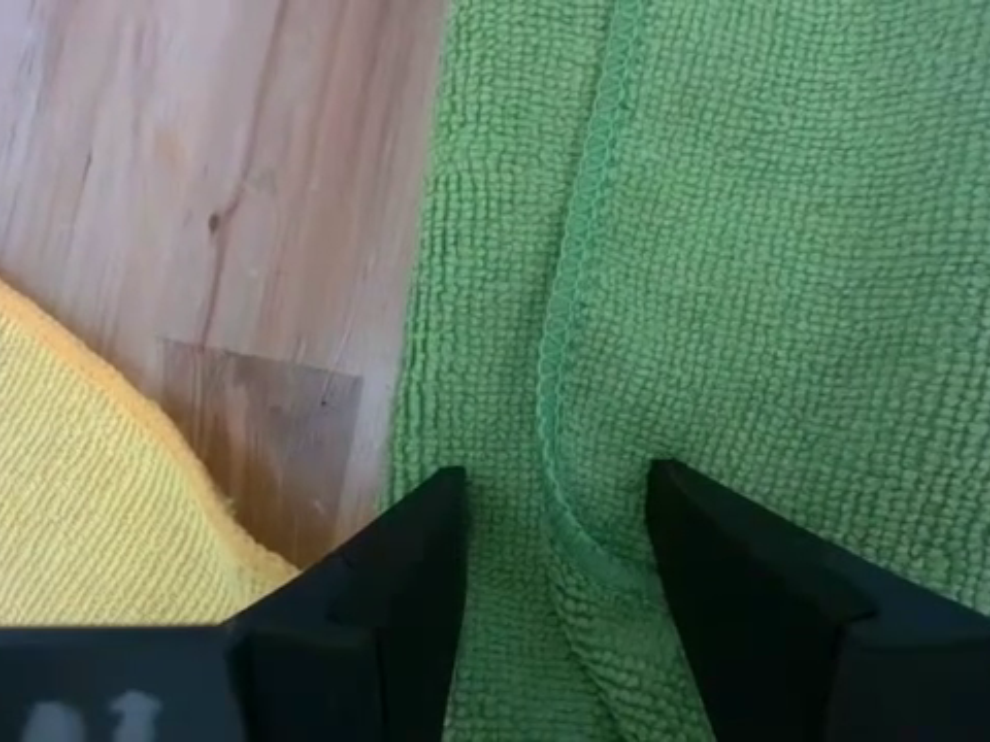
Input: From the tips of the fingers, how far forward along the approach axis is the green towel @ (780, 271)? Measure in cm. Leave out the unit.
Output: 0.9
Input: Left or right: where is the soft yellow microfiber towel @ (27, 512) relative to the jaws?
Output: left
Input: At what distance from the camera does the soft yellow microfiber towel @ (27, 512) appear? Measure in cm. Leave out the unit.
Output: 11.8
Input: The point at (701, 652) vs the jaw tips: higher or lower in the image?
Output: lower
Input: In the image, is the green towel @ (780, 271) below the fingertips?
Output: no
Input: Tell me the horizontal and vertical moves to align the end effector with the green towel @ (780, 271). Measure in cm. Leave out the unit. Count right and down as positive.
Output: (+3.5, -3.5)
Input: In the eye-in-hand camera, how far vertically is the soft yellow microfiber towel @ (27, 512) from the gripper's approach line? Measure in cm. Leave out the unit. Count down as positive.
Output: +0.8
